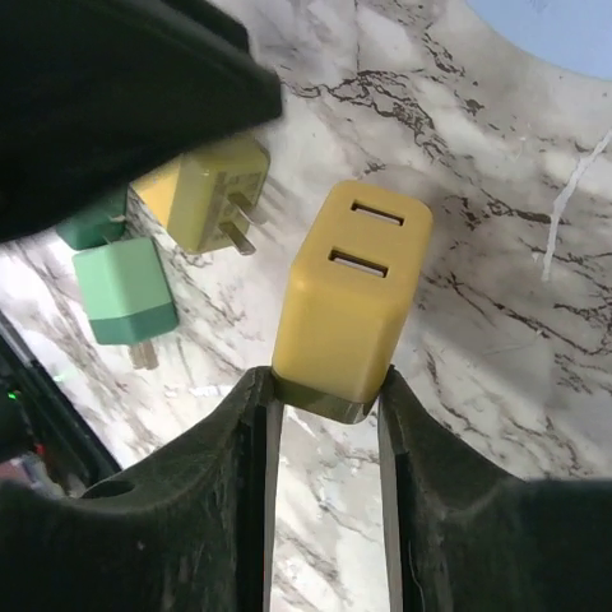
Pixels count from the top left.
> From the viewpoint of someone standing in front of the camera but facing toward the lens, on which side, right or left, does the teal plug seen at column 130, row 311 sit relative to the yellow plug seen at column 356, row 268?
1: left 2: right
2
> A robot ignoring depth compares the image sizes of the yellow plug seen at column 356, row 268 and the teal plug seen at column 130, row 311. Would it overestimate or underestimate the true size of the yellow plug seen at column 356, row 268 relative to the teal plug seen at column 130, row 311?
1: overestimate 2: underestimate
1
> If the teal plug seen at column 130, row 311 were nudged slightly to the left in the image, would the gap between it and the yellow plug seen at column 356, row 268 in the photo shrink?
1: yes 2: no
2
